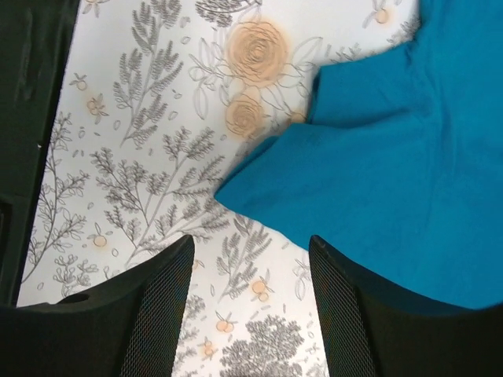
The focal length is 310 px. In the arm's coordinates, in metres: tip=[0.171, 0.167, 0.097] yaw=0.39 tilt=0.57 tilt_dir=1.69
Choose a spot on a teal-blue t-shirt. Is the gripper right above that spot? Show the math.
Teal-blue t-shirt: at (391, 172)
Spot straight below the gripper: (231, 183)
Error right in the image ≈ 0.124 m
Error up in the image ≈ 0.003 m
Image right, in the arm's axes = (cos(yaw), sin(yaw)) = (cos(0.39), sin(0.39)) = (0.925, 0.380)
Image up, in the arm's axes = (-sin(yaw), cos(yaw)) = (-0.380, 0.925)
Move = error right × image right + error up × image up = 0.124 × (0.925, 0.380) + 0.003 × (-0.380, 0.925) = (0.114, 0.050) m
New position = tip + move = (0.171, 0.167) + (0.114, 0.050) = (0.285, 0.217) m
Distance to move = √(0.114² + 0.050²) = 0.124 m
Lined up (within 0.02 m)? 0.124 ≥ 0.02, so no
